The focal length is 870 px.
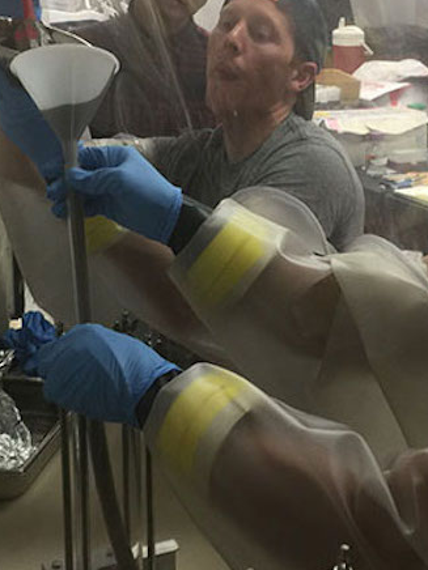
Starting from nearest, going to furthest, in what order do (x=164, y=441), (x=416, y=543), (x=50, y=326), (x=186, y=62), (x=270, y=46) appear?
1. (x=416, y=543)
2. (x=164, y=441)
3. (x=270, y=46)
4. (x=186, y=62)
5. (x=50, y=326)

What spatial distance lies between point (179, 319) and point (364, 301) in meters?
0.47

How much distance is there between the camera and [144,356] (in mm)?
1044

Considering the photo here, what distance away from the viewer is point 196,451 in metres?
0.89

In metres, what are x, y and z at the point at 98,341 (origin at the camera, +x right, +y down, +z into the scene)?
(-0.14, 0.07, 1.05)

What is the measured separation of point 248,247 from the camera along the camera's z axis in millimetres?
1017

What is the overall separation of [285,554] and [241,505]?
7 centimetres

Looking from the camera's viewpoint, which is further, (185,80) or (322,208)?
(185,80)

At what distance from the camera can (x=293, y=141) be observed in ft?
3.73

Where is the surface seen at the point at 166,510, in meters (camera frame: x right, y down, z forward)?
(-0.08, 0.39, 1.48)

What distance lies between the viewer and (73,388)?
106cm

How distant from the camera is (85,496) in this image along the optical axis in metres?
1.16

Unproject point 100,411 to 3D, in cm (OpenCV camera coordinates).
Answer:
(-14, 15, 104)

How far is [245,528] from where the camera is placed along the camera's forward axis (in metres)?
0.88

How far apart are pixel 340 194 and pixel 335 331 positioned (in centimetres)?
18

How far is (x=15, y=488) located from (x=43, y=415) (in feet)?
0.69

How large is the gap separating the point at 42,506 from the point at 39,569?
194 millimetres

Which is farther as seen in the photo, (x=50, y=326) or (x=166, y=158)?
(x=50, y=326)

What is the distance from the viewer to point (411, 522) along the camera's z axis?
731 millimetres

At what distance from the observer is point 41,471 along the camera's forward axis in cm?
155

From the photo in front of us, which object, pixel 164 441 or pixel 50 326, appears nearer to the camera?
pixel 164 441

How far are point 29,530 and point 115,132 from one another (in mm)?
745

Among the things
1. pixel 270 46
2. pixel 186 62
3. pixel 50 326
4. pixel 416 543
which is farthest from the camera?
pixel 50 326
